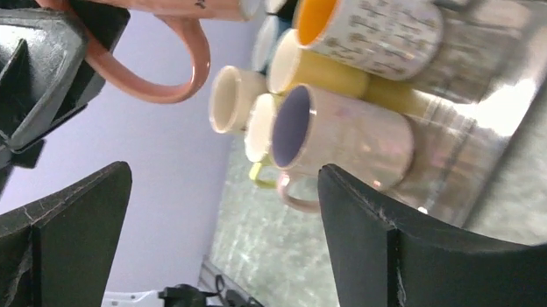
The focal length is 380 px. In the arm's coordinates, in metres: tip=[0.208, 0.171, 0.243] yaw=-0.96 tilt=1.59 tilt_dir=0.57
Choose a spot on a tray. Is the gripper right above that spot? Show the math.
Tray: at (525, 3)
Spot straight below the gripper: right of the picture
Gap right in the picture ≈ 0.058 m (measured parallel to the ground, though from here the point appears left of the landing spot)
Gap up in the picture ≈ 0.183 m
Picture right, in the arm's axes = (cos(yaw), sin(yaw)) = (cos(-0.96), sin(-0.96)) = (0.574, -0.819)
Picture up, in the arm's axes = (-sin(yaw), cos(yaw)) = (0.819, 0.574)
Move = gap right · picture right + gap up · picture up = 0.058 · (0.574, -0.819) + 0.183 · (0.819, 0.574) = (0.183, 0.058) m
Target = tip + move = (0.208, 0.171) + (0.183, 0.058) = (0.391, 0.229) m
Distance to move = √(0.183² + 0.058²) = 0.192 m
Lined up (within 0.02 m)? 0.192 ≥ 0.02, so no
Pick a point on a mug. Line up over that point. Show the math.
Mug: at (367, 23)
Spot straight below the gripper: right of the picture
Gap right in the picture ≈ -0.016 m
Gap up in the picture ≈ 0.208 m
Picture right, in the arm's axes = (cos(yaw), sin(yaw)) = (cos(-0.96), sin(-0.96)) = (0.574, -0.819)
Picture up, in the arm's axes = (-sin(yaw), cos(yaw)) = (0.819, 0.574)
Move = gap right · picture right + gap up · picture up = -0.016 · (0.574, -0.819) + 0.208 · (0.819, 0.574) = (0.161, 0.132) m
Target = tip + move = (0.208, 0.171) + (0.161, 0.132) = (0.369, 0.303) m
Distance to move = √(0.161² + 0.132²) = 0.208 m
Lined up to begin with (within 0.02 m)? 0.208 ≥ 0.02, so no
